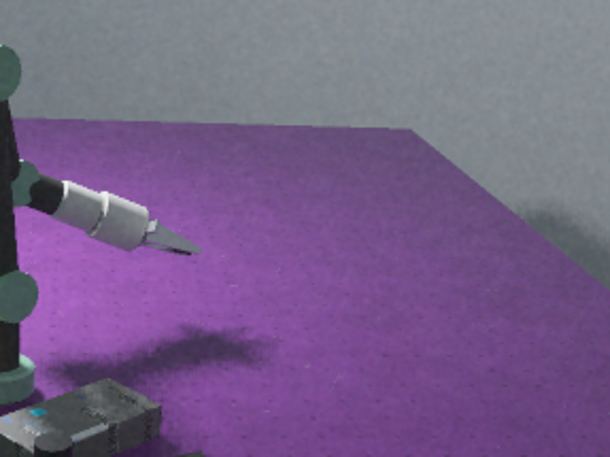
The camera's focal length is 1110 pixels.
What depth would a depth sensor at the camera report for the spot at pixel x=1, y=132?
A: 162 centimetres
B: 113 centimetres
B: 113 centimetres
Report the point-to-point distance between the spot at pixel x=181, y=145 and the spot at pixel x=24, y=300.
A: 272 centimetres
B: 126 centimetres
B: 126 centimetres
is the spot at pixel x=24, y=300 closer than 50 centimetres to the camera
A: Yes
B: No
B: No
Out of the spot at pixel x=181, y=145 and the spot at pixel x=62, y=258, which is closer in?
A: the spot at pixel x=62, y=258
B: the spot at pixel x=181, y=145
A: the spot at pixel x=62, y=258
